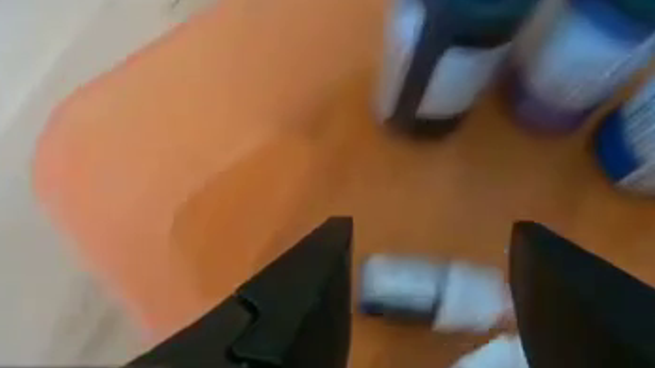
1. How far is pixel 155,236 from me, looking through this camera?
20.3 cm
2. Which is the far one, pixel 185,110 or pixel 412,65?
Pixel 185,110
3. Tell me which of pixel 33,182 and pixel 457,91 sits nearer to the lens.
Pixel 457,91
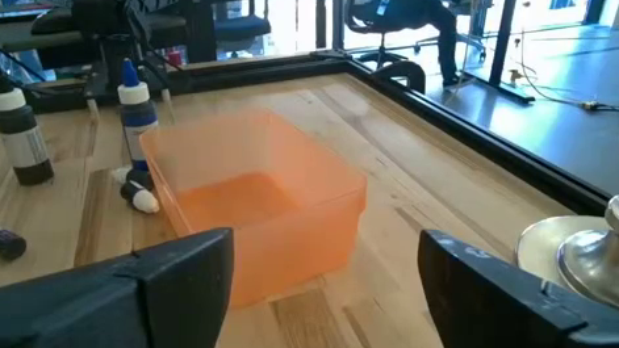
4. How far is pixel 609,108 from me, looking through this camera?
267.6 cm
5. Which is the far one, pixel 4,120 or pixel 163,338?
Pixel 4,120
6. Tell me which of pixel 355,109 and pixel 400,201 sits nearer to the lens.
Pixel 400,201
